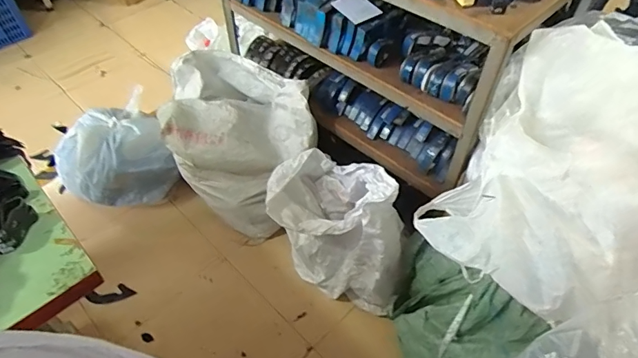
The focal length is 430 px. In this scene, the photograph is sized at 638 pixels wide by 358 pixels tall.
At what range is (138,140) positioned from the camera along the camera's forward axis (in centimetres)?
173.4

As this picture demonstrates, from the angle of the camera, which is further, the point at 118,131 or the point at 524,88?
the point at 118,131

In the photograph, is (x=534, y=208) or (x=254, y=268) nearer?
(x=534, y=208)

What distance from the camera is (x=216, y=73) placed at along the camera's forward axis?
67.26 inches

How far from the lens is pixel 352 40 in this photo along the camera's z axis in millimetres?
1340

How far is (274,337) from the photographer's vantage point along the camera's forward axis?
153.1 centimetres

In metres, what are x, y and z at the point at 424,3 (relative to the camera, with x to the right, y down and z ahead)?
(0.257, -0.428, 1.053)

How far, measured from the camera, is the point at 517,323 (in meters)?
1.010

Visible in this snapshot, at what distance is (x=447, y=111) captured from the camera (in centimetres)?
124.2

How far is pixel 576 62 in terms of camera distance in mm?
951

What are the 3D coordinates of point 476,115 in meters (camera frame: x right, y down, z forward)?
(0.408, -0.165, 1.118)

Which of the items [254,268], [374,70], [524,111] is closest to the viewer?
[524,111]

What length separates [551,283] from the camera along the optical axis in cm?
82.2

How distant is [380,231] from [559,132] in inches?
19.74

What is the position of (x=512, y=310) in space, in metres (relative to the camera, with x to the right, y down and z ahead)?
(0.455, 0.309, 1.018)

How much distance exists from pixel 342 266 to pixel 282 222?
10.63 inches

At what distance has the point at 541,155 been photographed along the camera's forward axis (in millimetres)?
886

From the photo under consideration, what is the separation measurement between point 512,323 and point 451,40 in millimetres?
842

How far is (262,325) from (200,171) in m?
0.619

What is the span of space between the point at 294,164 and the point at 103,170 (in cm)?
76.6

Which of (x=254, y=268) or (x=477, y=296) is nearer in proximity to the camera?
(x=477, y=296)

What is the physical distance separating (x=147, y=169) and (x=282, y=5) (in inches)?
33.97

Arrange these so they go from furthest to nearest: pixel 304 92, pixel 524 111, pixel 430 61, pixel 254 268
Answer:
pixel 254 268
pixel 304 92
pixel 430 61
pixel 524 111
